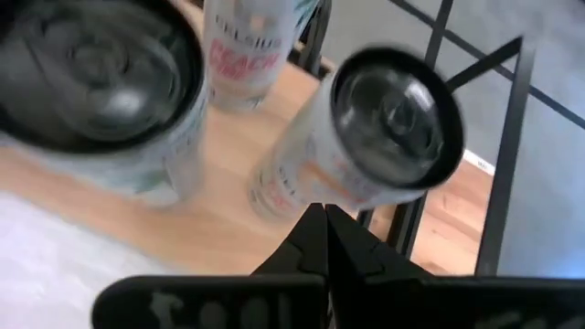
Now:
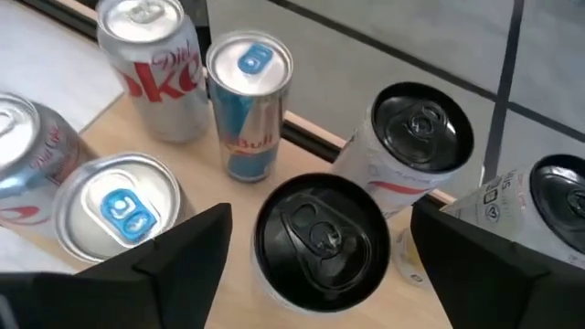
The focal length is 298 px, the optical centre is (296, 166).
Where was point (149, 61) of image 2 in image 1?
out of view
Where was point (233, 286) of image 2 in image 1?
hidden
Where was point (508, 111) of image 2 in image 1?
[441, 38]
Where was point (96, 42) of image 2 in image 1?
out of view
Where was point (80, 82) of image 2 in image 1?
out of view
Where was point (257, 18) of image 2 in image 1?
out of view
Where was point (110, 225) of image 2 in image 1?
out of view
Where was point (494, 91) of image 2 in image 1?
[431, 17]
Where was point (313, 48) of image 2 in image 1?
out of view
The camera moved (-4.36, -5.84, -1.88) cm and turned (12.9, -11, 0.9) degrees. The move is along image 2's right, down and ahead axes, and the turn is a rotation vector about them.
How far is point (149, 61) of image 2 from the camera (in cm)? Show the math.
Same point in image 1: out of view, so can't triangulate
Estimated depth ≈ 19.7 cm
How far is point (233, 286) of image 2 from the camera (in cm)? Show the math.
Same point in image 1: hidden, so can't triangulate
Estimated depth ≈ 24.8 cm
